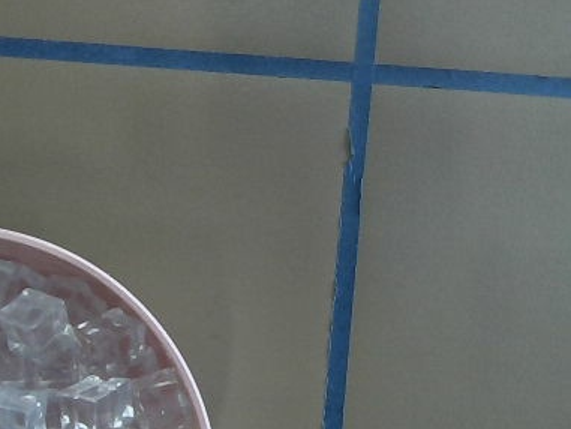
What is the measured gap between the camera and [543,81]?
1.195ft

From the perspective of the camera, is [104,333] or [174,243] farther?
[174,243]

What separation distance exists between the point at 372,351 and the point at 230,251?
89 millimetres

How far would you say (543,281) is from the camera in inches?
14.11

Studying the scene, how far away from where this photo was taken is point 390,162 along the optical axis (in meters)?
0.36

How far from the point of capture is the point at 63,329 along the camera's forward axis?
0.28 m

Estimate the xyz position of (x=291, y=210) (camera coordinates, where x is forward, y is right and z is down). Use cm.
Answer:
(35.6, 0.3, -0.2)

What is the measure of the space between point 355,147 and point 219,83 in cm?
7.7

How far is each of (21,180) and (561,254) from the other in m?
0.28

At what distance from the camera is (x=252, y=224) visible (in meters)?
0.35

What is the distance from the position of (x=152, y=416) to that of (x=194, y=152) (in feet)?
0.44

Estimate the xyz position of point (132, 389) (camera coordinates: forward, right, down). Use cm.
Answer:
(29.3, -6.6, 7.6)

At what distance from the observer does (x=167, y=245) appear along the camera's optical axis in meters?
0.35

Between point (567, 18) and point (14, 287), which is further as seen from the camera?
point (567, 18)

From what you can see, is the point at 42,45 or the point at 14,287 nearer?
the point at 14,287

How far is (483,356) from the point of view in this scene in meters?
0.35

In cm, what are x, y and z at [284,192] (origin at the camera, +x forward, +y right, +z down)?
(35.7, -0.1, -1.1)

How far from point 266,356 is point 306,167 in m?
0.10

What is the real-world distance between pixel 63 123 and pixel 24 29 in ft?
0.17

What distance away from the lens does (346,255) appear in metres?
0.36

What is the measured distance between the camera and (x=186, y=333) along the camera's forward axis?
35.0 cm
